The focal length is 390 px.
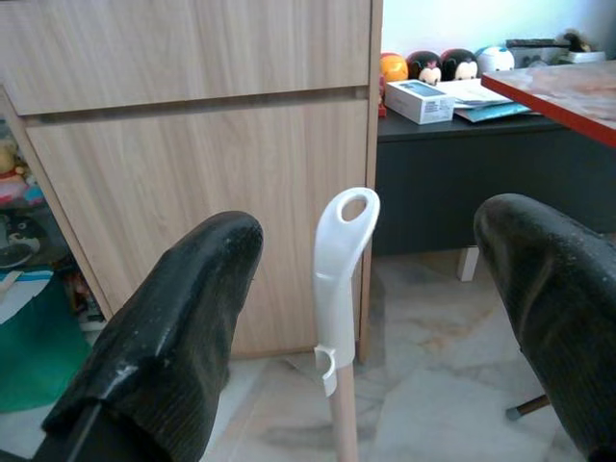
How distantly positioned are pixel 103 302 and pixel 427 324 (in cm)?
84.7

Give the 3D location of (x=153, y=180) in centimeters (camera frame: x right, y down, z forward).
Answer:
(-27.4, -8.2, 68.7)

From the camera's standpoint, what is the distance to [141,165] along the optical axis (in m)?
0.668

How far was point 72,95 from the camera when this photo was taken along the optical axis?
0.591m

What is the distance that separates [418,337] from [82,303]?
95.6 centimetres

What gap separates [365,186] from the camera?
73.5 centimetres

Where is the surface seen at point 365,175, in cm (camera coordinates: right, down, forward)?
(10.2, -9.5, 72.2)

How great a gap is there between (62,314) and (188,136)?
67.5 centimetres

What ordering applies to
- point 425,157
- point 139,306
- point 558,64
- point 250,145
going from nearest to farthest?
point 139,306 < point 250,145 < point 425,157 < point 558,64

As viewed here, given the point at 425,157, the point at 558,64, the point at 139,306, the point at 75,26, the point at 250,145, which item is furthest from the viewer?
the point at 558,64

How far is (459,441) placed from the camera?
0.859 meters

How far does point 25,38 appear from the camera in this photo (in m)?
0.542

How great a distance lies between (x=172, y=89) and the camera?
60.2 cm

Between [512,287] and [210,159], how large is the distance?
2.102ft

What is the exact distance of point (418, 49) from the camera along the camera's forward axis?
115.7cm

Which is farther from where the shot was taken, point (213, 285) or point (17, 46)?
point (17, 46)

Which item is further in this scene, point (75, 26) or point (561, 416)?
point (75, 26)

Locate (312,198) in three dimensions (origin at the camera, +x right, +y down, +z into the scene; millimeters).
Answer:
(5, -54, 739)

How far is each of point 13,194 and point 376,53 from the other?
0.910 meters

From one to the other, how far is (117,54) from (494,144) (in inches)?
30.26

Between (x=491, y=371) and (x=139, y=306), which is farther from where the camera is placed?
(x=491, y=371)

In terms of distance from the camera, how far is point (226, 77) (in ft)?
1.966

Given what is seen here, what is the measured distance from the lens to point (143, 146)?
0.651 meters
